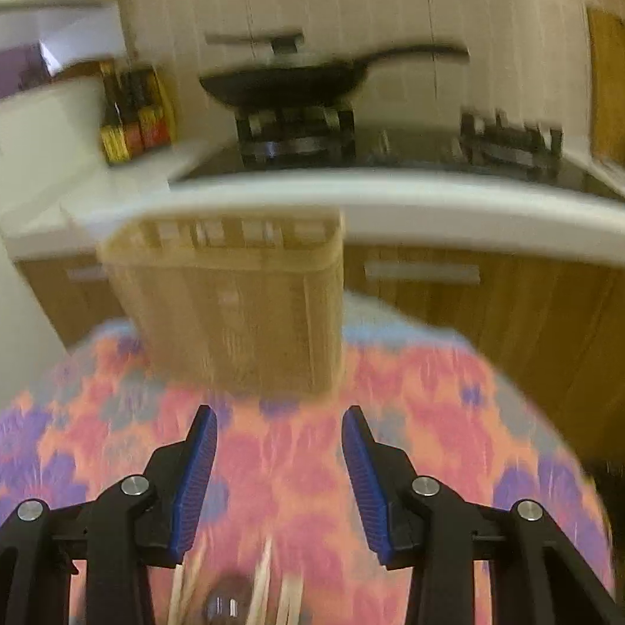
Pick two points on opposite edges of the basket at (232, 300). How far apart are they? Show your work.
Physical span: about 15.1 cm
Edge pixels: (220, 212), (220, 388)
Span in the image = 388 - 212 = 176 px
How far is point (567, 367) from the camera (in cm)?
45.1
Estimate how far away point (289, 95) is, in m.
0.48
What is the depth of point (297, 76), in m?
0.44
